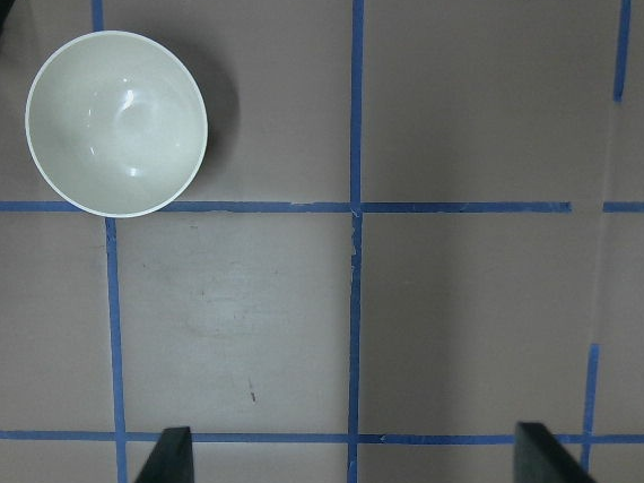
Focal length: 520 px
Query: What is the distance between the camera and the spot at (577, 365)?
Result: 21.0 inches
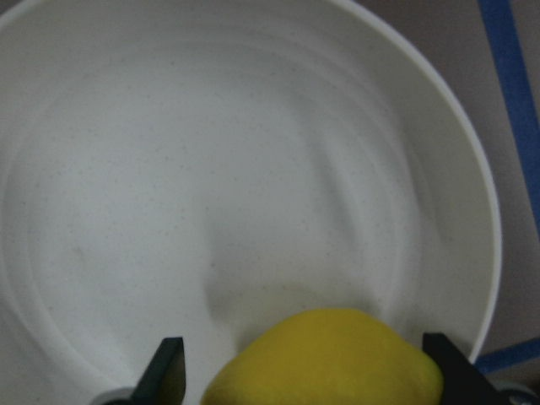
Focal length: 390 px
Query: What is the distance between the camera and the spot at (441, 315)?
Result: 5.7 inches
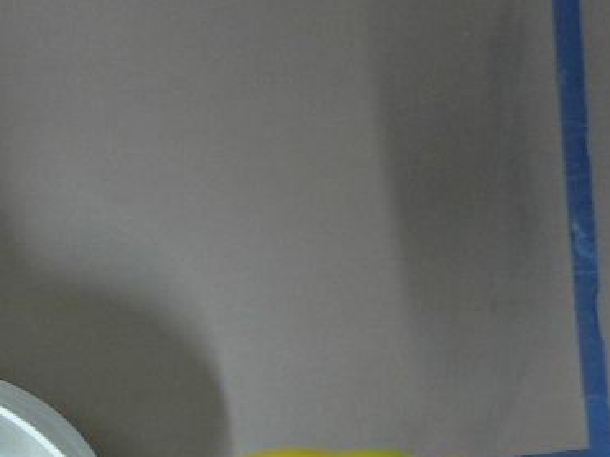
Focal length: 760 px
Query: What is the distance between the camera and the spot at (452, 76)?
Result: 11.8 inches
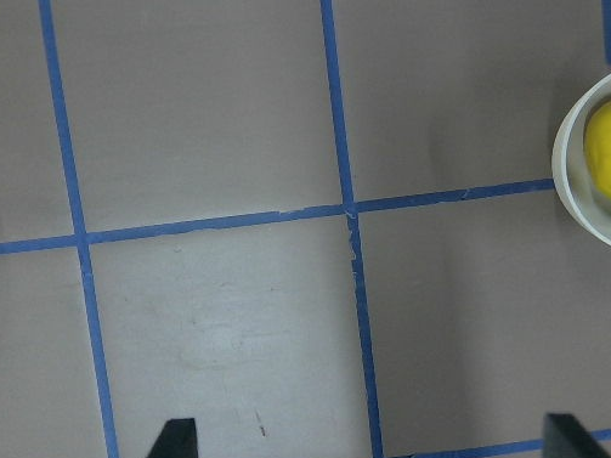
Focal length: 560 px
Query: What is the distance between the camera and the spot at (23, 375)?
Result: 20.4 inches
